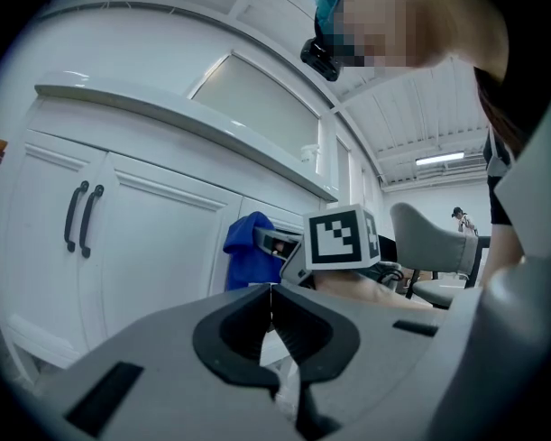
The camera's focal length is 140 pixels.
The cloth seen at (247, 252) sits 22.3 centimetres from the camera.
Looking at the point at (314, 132) and the cabinet seen at (146, 234), the camera sits closer to the cabinet seen at (146, 234).
The image puts the point at (390, 194) at a depth of 307.8 centimetres.
